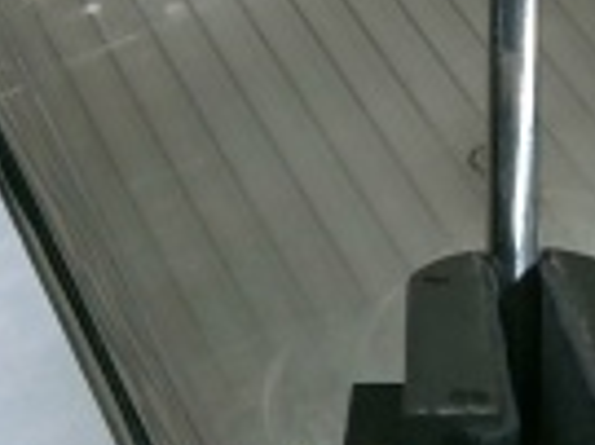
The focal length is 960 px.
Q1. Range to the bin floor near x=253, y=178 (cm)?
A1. 20.1 cm

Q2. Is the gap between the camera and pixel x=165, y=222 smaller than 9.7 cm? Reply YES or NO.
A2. NO

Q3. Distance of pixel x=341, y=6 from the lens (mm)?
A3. 219 mm

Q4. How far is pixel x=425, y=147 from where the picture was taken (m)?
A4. 0.200 m

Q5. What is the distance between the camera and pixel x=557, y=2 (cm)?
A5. 21.3 cm

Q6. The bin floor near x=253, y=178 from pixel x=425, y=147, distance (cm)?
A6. 3.6 cm

